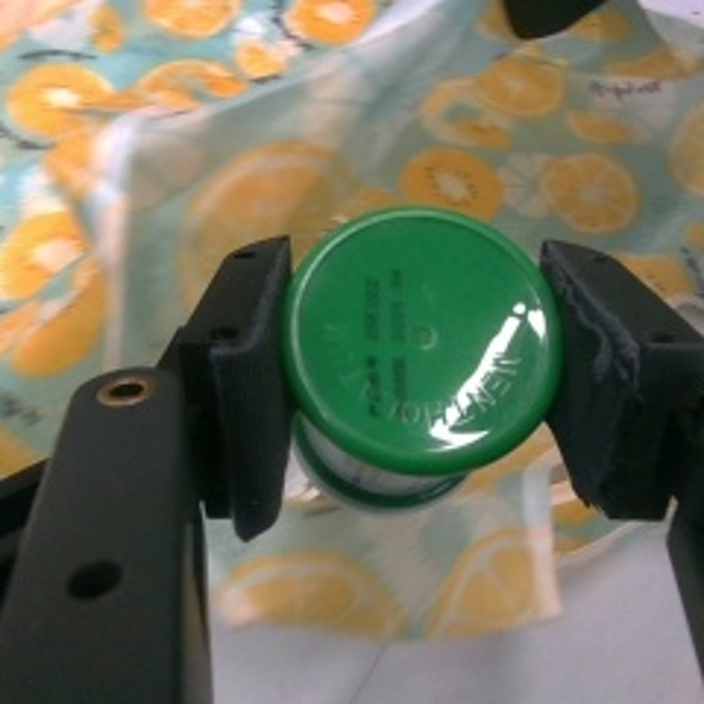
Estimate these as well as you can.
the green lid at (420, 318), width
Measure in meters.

Around 0.035 m across.

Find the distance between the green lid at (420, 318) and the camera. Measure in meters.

Around 0.081 m.

